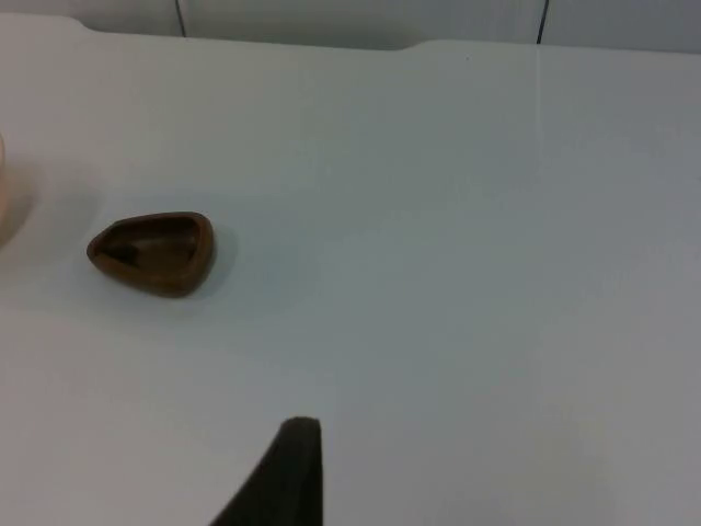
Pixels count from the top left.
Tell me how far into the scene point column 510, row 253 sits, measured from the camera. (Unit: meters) 0.52 m
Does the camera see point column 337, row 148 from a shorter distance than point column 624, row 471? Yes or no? no
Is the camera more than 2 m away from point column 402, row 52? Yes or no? no
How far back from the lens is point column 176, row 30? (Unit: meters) 0.76 m
